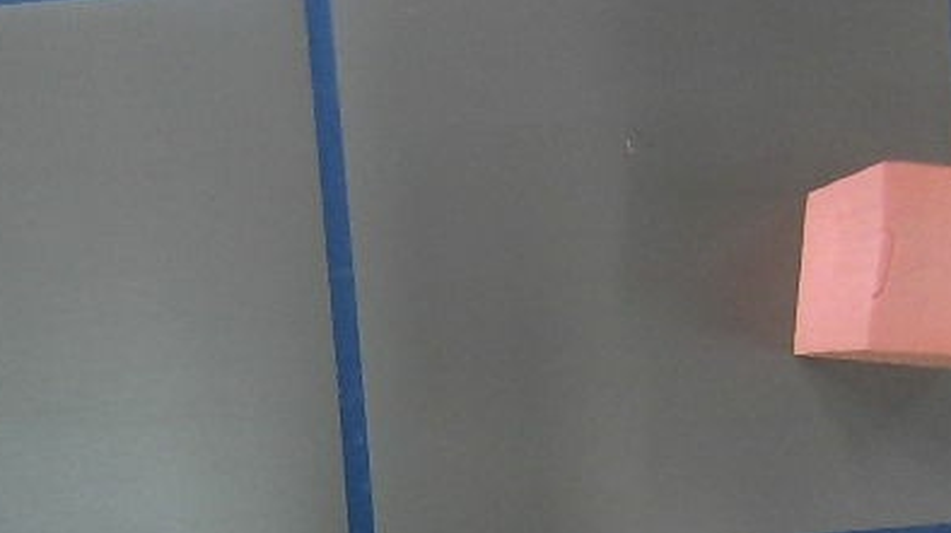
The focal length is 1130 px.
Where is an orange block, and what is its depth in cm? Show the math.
Pixel: (925, 266)
Edge pixels: (919, 362), (935, 168)
Apparent span = sqrt((935 - 919)^2 + (362 - 168)^2) = 195 px
Real span: about 6.3 cm
Distance = focal length * real span / apparent span = 1130 * 6.3 / 195 = 36.5 cm
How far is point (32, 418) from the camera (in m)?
0.427
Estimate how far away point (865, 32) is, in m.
0.422
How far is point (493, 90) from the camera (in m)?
0.423
